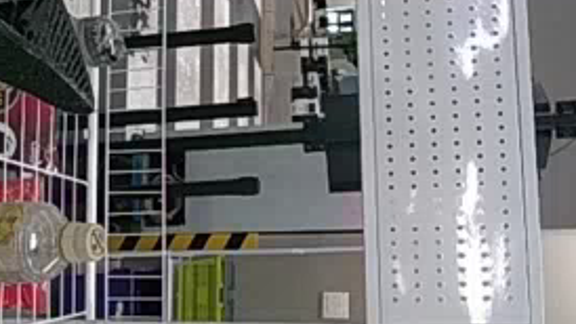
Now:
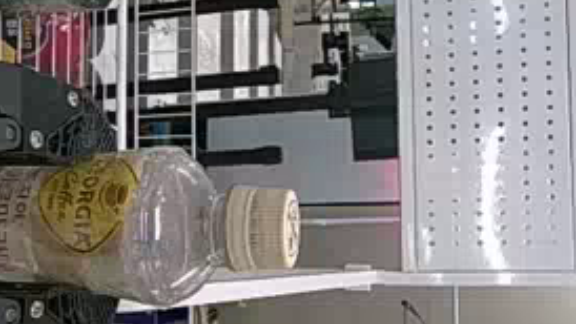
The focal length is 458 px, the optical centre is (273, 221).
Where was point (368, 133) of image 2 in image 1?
[344, 166]
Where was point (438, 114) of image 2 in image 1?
[399, 174]
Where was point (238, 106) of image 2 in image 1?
[214, 139]
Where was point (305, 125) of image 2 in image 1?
[281, 158]
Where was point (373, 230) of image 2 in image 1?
[349, 257]
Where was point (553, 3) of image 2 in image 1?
[504, 71]
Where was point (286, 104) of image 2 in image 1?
[261, 138]
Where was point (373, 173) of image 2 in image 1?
[349, 204]
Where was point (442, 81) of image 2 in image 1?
[402, 142]
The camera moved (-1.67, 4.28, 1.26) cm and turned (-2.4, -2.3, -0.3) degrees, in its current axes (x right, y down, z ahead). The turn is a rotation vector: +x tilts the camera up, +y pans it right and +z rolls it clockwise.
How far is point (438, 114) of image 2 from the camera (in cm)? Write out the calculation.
Match in image 1: (399, 174)
Lens distortion: small
With the camera's turn undone = (399, 174) rotated by (2.4, 2.3, 0.3) degrees = (420, 155)
Shift in y = 155 - 114 = 41 px
Pixels from centre = 155 - 221 = -66 px
Depth = (focal length * move down - pixels from centre * move ahead) / shift = (458 * 4.28 - (-66) * 1.26) / 41 = (1960.24 - (-83.16)) / 41 = 2043.4 / 41 = 49.8 cm
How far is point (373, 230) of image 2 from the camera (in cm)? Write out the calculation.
Match in image 1: (349, 257)
Lens distortion: small
With the camera's turn undone = (349, 257) rotated by (2.4, 2.3, 0.3) degrees = (368, 238)
Shift in y = 238 - 230 = 8 px, too small to triangulate
Estimated depth ≈ 212.0 cm
